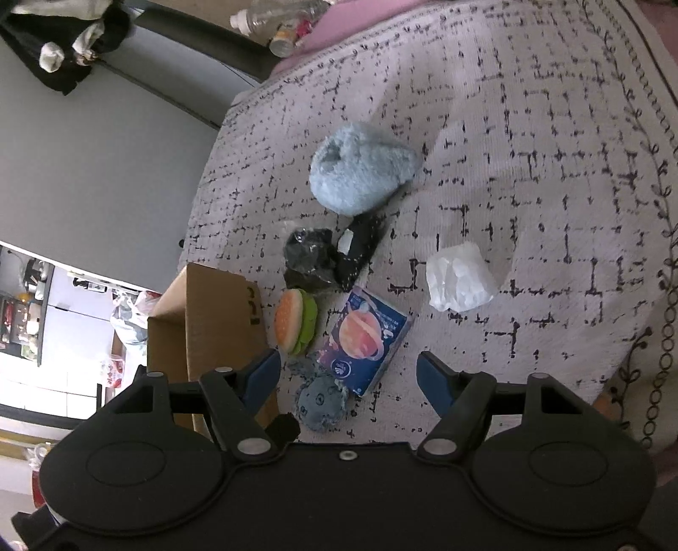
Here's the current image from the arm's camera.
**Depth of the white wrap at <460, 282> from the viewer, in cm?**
19.1cm

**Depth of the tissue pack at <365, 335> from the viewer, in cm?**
23.2cm

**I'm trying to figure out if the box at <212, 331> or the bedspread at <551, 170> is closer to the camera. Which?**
The bedspread

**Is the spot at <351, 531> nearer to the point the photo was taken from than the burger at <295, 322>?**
Yep

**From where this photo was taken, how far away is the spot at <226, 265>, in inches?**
17.2in

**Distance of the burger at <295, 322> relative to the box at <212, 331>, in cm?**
8.9cm

